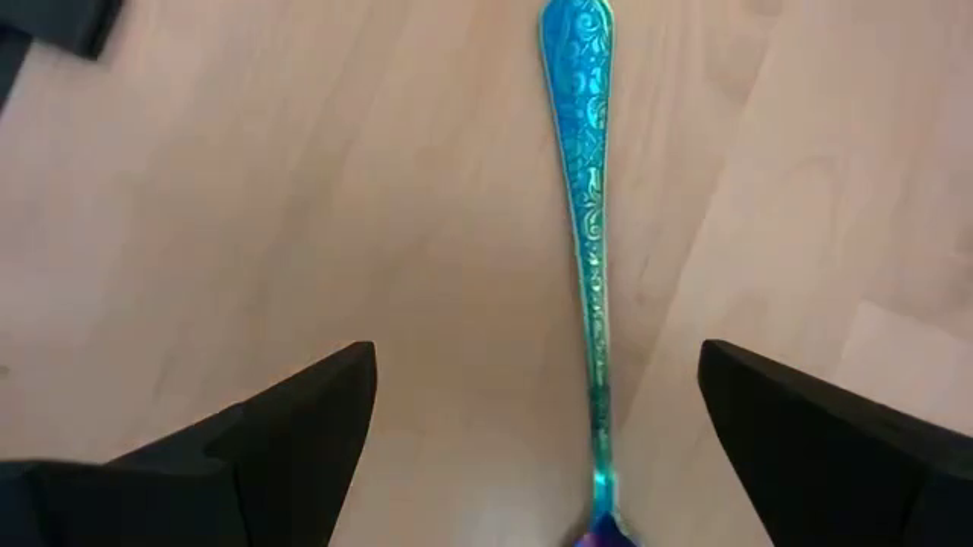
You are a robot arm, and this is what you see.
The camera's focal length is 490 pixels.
**Question:** Where is the spoon left-right relative to the gripper fingers, and how far?
**Answer:** 0.4 in right

**Question:** Distance from the jaw tips to the spoon along the approach axis?
Options: 1.8 in | 1.2 in
**Answer:** 1.8 in

